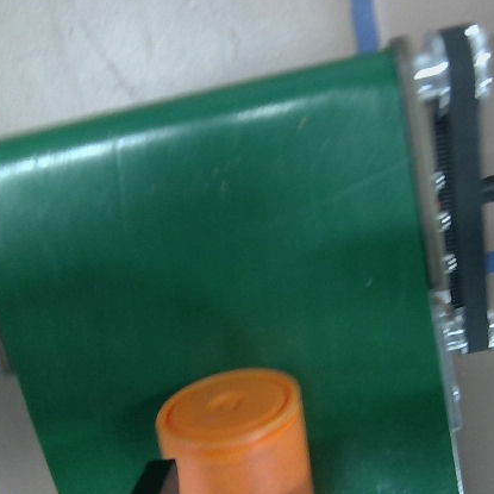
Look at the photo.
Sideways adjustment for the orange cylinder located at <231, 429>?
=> I'd say 0.033m left.
